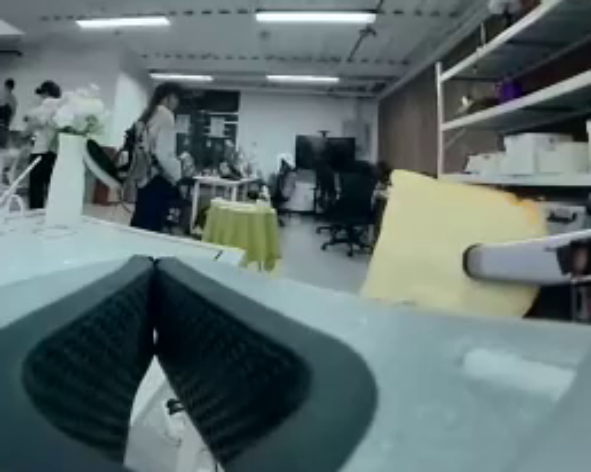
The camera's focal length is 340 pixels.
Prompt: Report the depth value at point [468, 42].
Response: The depth is 159.7 inches.

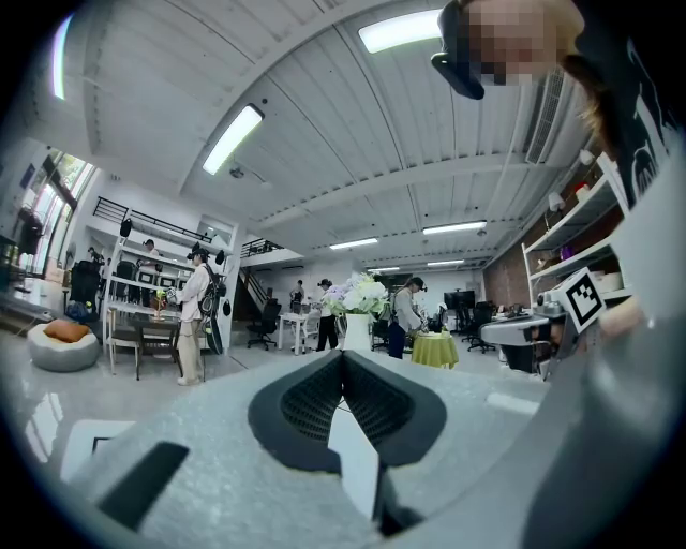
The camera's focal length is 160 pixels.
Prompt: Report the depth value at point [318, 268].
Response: The depth is 208.1 inches.

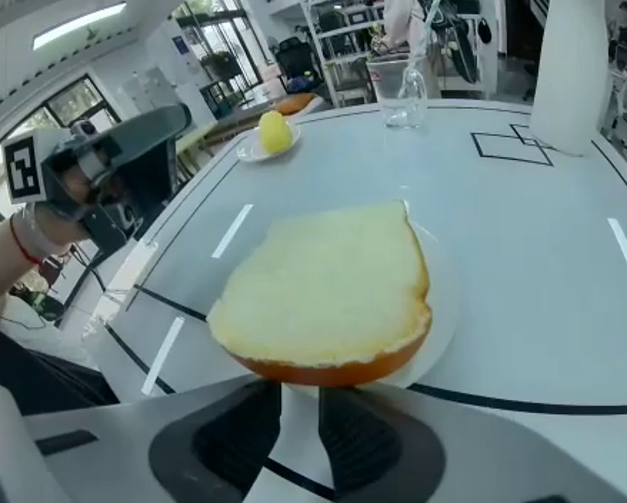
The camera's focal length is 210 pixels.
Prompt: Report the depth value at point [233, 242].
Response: The depth is 9.9 inches.

